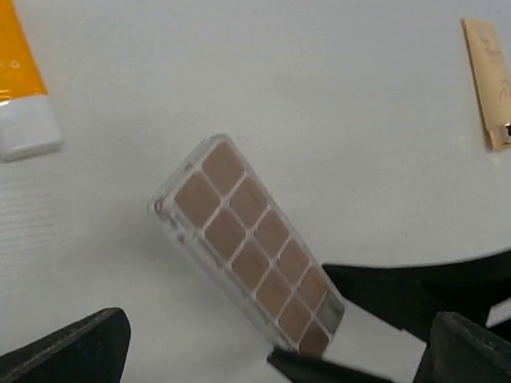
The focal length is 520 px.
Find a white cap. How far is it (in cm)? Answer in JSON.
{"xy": [21, 128], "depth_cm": 27.1}
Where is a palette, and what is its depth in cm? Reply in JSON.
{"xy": [248, 246], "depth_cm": 21.1}
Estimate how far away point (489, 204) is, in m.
0.553
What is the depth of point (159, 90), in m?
0.336
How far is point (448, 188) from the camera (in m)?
0.513
